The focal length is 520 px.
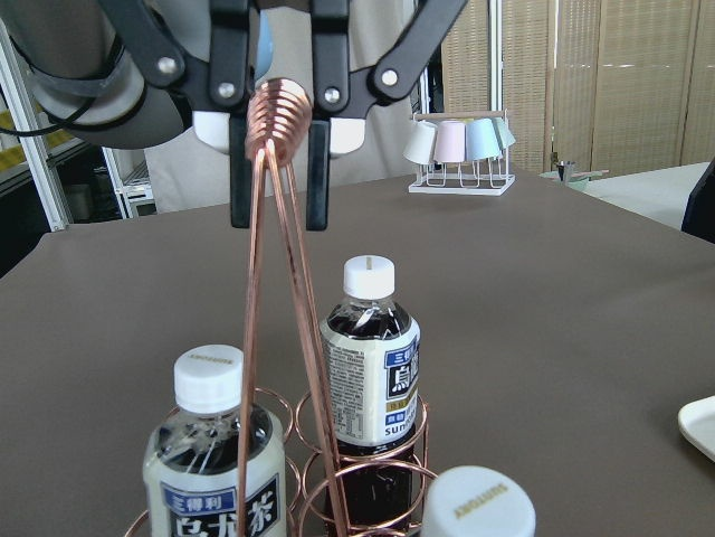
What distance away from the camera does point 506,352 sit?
1.918ft

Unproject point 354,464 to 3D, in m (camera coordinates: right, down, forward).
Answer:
(-0.002, 0.110, 0.287)

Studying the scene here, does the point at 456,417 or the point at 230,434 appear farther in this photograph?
the point at 456,417

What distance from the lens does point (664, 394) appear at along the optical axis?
0.493 metres

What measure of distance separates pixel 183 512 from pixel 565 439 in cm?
36.0

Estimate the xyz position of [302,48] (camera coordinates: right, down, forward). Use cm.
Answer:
(-20.2, -77.7, 184.1)

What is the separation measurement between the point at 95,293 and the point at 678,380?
85.7cm

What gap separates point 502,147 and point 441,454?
87.6cm

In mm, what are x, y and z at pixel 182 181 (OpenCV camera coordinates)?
(-650, -314, 1907)

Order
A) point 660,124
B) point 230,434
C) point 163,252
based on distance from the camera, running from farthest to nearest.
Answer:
point 660,124 > point 163,252 > point 230,434

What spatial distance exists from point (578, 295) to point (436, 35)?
0.601 metres

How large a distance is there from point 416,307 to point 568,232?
1.191ft

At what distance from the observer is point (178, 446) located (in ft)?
0.668

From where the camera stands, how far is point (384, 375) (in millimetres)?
300

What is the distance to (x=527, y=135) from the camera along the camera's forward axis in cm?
189.5

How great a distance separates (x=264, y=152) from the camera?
14.6 centimetres

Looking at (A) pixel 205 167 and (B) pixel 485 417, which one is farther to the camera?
(A) pixel 205 167

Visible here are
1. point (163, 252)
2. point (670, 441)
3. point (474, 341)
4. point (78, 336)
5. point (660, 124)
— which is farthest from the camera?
point (660, 124)

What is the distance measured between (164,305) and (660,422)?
0.672m

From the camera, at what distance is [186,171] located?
1898mm

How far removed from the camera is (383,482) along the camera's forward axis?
1.094 feet

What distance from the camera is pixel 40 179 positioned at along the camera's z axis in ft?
4.054
